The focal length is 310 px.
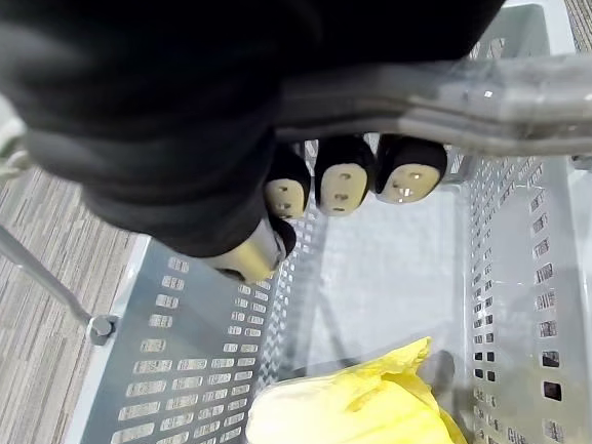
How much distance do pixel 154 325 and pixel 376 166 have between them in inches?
7.79

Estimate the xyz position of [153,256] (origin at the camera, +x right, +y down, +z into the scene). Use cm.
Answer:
(-10.3, 2.5, 21.7)

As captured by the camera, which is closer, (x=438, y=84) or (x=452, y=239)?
(x=438, y=84)

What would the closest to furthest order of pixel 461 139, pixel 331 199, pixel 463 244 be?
pixel 461 139
pixel 331 199
pixel 463 244

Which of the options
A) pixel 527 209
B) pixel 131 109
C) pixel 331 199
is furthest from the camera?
pixel 527 209

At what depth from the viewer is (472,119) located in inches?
2.48

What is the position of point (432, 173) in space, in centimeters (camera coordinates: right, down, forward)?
(3.8, -1.3, 8.9)

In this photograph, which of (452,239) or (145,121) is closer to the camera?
(145,121)

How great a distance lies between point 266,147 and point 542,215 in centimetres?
16.6

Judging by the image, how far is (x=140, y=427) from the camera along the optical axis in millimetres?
209

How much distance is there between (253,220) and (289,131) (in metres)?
0.024

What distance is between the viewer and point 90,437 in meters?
0.174

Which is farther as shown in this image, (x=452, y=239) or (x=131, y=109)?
(x=452, y=239)

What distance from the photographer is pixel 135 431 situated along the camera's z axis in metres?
0.205

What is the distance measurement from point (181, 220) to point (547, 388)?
180 millimetres

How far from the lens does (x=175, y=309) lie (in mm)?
236

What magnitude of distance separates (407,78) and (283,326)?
1.165ft

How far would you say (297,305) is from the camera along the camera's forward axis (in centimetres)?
38.8

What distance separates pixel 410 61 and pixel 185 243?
0.063 meters

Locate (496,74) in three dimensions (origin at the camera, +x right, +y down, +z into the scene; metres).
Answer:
(0.037, -0.028, 0.060)

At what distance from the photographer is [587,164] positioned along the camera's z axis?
0.466 ft

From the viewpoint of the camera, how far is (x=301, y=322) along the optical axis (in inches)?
14.97

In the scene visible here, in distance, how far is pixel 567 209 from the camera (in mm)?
141
